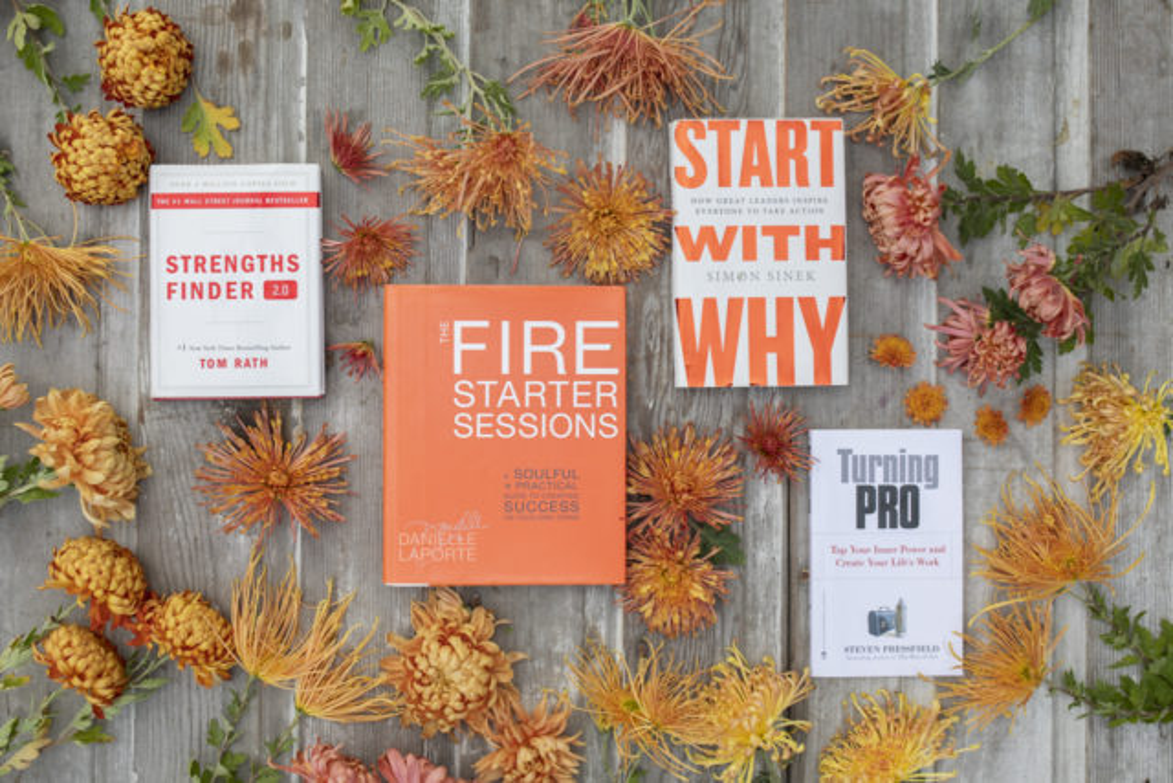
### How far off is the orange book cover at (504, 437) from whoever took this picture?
71.9 centimeters

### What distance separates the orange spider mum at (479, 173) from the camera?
69.4 centimeters

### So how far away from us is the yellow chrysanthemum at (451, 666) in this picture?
67.9 centimeters

